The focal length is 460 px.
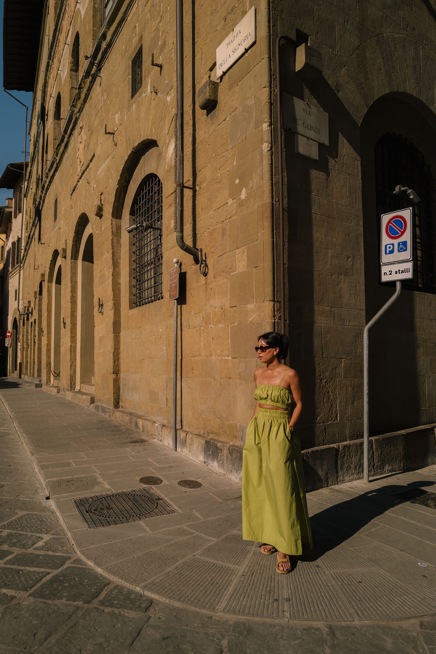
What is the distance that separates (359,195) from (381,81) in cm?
187

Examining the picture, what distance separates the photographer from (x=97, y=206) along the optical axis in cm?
1095

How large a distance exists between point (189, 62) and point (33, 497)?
240 inches

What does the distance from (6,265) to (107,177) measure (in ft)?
116

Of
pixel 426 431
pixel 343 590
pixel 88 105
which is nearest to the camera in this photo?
pixel 343 590

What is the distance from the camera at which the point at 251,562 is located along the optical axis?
10.3 ft

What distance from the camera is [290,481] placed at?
3.13 meters

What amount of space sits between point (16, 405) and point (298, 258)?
1022 centimetres

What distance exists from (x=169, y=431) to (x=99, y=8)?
37.7 feet

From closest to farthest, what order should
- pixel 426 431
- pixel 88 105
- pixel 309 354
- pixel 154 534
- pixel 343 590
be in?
pixel 343 590 < pixel 154 534 < pixel 309 354 < pixel 426 431 < pixel 88 105

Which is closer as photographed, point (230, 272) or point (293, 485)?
point (293, 485)

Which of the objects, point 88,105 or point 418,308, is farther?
point 88,105

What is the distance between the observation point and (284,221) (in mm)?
5027

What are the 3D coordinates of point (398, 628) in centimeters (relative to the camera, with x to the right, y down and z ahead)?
(95, 158, 244)

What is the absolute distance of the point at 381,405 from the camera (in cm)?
610

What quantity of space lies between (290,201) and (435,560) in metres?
3.63

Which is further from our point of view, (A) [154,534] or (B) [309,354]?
(B) [309,354]

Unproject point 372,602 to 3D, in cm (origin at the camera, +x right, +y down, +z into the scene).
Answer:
(88, 155, 262)

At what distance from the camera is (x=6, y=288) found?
4156 centimetres

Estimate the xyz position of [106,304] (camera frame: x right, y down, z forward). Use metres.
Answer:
(-2.51, -0.50, 10.45)

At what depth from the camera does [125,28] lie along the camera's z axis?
31.4ft

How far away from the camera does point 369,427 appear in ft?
18.6

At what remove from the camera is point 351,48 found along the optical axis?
6.00 meters
